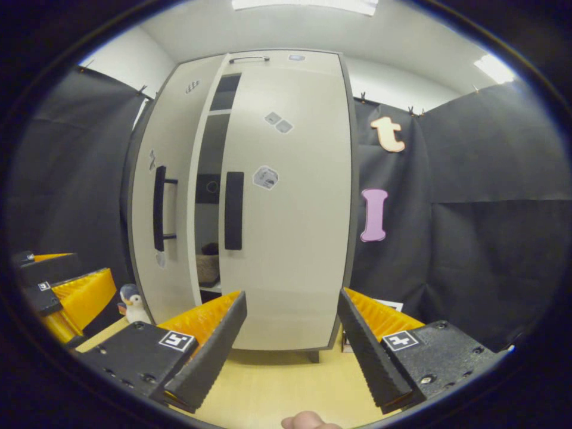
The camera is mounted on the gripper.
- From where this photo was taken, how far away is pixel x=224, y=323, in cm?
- Looks like 9.6 centimeters.
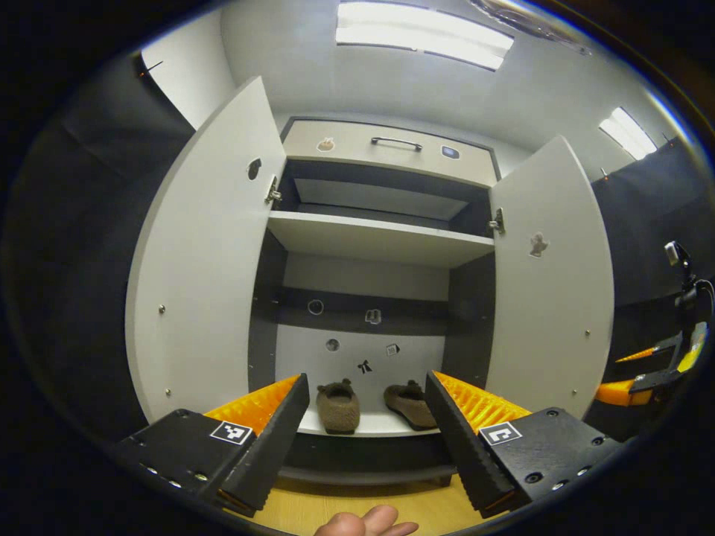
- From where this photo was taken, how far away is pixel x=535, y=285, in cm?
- Looks like 34.1 centimeters.
